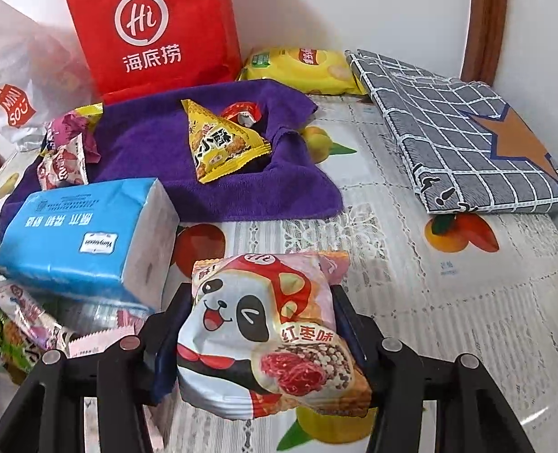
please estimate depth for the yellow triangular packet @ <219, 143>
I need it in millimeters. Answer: ~211 mm
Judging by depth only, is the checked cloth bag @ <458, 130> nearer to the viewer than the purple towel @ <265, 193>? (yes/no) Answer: no
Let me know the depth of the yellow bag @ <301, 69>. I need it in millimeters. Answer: ~353 mm
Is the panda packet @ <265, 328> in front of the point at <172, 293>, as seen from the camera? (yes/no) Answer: yes
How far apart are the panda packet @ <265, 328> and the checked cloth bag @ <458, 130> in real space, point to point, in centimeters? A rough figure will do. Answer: ~34 cm
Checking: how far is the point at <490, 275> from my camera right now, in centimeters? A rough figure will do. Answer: ~18 cm
